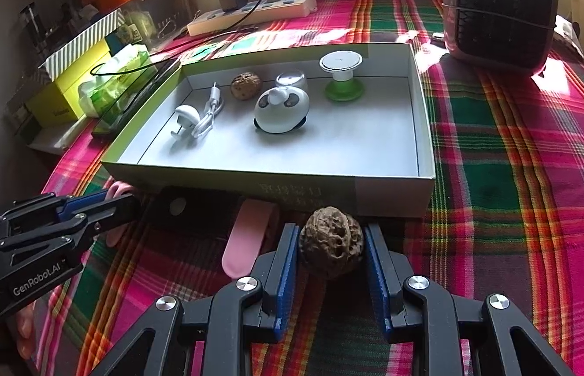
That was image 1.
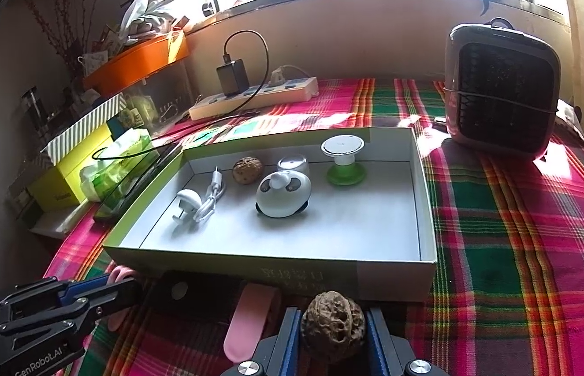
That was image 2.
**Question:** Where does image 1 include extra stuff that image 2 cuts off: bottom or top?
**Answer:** Bottom.

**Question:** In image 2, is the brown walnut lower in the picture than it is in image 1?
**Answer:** Yes.

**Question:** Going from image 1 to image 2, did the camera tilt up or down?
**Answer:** Up.

